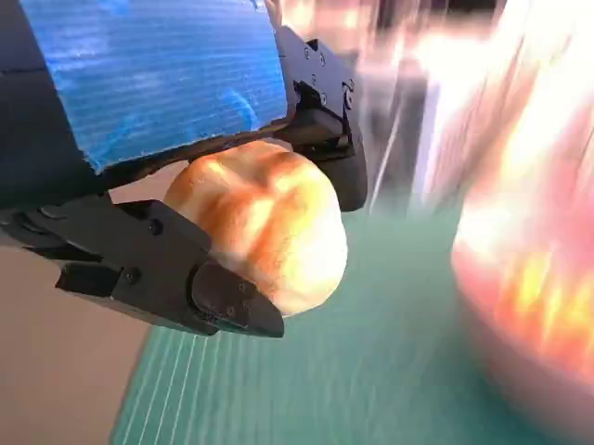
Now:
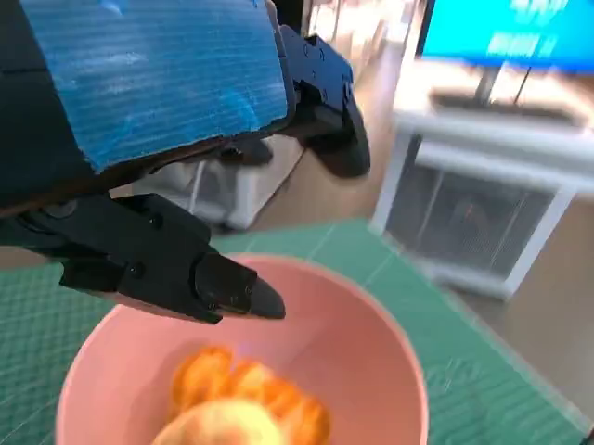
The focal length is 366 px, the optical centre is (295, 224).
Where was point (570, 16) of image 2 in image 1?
out of view
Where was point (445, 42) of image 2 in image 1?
out of view
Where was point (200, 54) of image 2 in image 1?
on the gripper
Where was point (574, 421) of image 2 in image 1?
out of view
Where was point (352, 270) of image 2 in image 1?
out of view
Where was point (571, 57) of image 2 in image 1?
out of view
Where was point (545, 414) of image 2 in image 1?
out of view
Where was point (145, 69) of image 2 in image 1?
on the gripper
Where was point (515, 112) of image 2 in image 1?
out of view
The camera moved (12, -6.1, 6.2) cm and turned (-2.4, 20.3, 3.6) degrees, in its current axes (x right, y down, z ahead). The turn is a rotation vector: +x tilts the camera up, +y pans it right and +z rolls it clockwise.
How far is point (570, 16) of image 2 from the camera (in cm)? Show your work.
Same point in image 1: out of view, so can't triangulate
Depth ≈ 82.7 cm
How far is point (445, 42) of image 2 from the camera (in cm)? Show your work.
Same point in image 1: out of view, so can't triangulate
Depth ≈ 88.3 cm
